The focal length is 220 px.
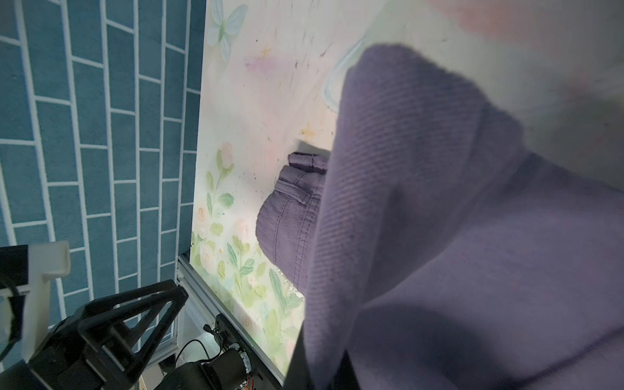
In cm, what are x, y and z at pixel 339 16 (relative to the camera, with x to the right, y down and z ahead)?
(2.5, -19.4, 24.4)

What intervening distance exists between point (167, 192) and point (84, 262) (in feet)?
0.633

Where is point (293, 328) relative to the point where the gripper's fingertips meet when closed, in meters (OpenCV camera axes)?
(-0.035, 0.136, 0.253)

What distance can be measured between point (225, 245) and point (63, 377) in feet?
0.969

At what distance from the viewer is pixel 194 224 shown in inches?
20.36

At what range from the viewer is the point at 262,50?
0.320m

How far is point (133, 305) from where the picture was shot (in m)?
0.194

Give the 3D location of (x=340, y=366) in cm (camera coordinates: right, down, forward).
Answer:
(0.7, 4.6, 6.6)

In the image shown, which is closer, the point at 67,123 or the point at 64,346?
the point at 64,346

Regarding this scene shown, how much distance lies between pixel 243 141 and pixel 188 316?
48.9cm

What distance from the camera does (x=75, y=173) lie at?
373 mm

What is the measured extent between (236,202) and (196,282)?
268 millimetres

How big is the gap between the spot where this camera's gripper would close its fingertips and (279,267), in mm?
191

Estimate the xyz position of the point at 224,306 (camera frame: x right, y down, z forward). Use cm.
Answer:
(-19.9, 21.1, 47.2)

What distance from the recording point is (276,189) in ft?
0.884

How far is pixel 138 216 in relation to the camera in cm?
47.8

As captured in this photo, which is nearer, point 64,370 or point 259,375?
point 64,370

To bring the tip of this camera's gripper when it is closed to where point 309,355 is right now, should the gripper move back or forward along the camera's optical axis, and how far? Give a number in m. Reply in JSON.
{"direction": "back", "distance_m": 0.023}

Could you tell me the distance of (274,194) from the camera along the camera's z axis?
27.5cm

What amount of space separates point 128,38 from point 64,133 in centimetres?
17.2

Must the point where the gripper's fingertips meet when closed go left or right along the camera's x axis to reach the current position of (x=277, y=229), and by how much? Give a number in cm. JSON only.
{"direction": "left", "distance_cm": 4.6}

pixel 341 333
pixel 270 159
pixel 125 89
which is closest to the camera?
pixel 341 333

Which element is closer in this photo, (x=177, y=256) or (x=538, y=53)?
(x=538, y=53)

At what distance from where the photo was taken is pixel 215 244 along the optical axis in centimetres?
47.0

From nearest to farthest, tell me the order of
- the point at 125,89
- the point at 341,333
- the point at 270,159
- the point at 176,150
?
the point at 341,333, the point at 270,159, the point at 125,89, the point at 176,150

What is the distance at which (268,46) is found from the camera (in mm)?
313

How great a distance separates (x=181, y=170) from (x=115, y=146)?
122 mm
